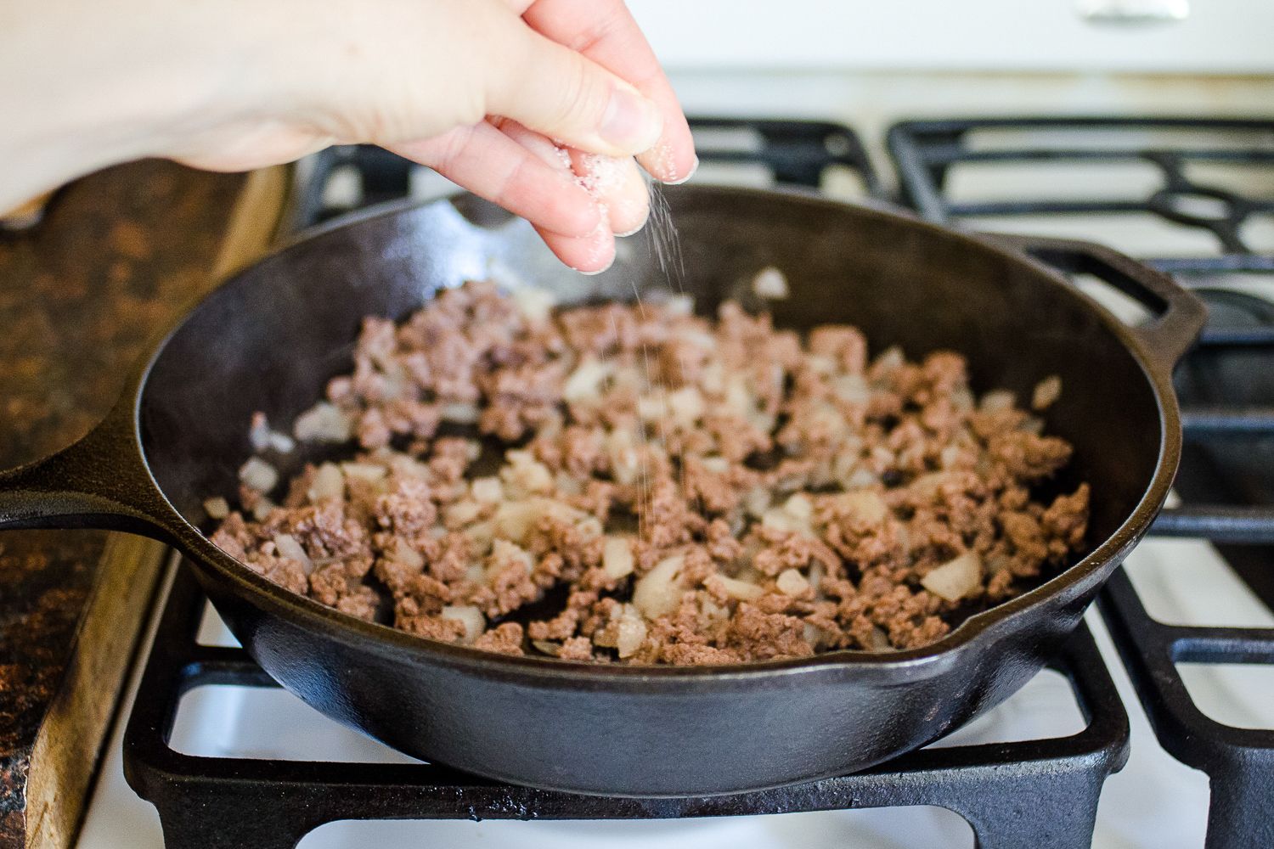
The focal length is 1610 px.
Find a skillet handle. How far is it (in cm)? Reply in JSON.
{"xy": [1129, 282], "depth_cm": 58.8}
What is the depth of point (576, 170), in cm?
54.9
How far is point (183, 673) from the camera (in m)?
0.494
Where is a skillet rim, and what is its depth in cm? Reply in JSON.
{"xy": [677, 673], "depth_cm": 41.5}
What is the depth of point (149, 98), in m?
0.420
